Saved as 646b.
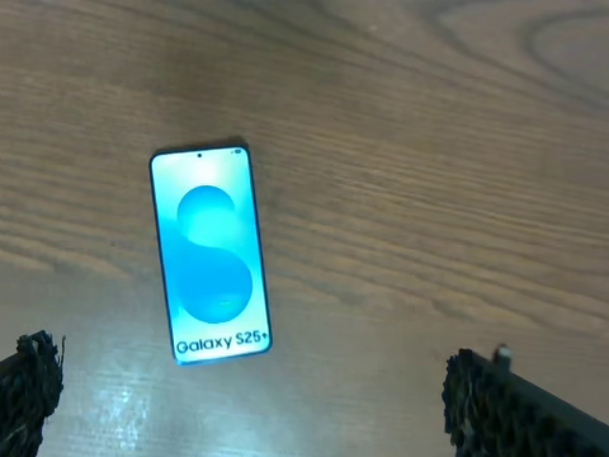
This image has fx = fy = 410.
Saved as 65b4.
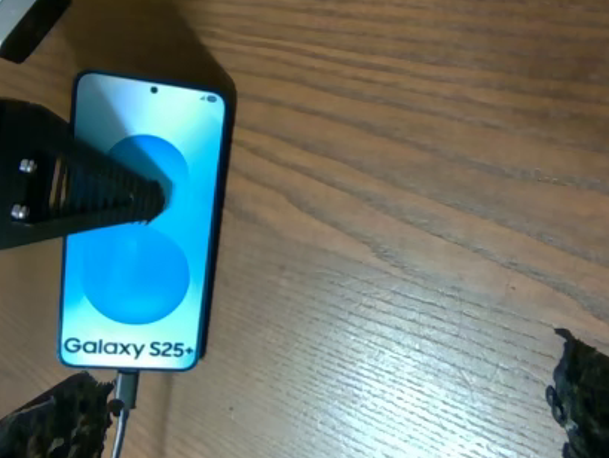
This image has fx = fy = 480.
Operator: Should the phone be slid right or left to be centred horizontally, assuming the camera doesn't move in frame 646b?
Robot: right
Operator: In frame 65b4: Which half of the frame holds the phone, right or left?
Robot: left
